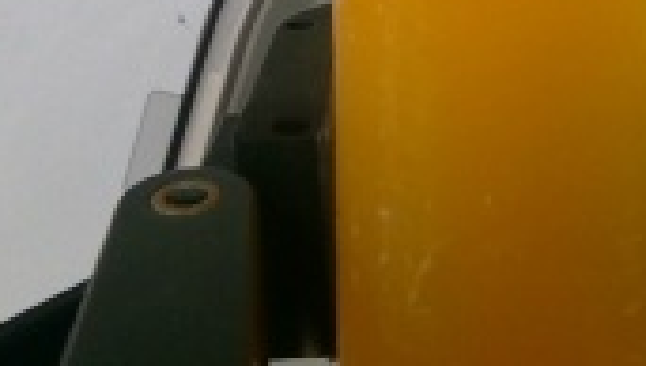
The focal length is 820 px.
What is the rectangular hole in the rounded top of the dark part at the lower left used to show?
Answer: The hole in the rounded top of that dark part is round, not rectangular, and nothing shows what it is used for.
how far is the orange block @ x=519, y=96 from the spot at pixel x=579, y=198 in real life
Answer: 11 mm.
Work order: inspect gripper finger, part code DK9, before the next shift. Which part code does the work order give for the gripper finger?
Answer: The work order gives the part code DK9.
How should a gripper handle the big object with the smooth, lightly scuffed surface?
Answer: Grip it gently and evenly so that its surface isn't scratched any further.
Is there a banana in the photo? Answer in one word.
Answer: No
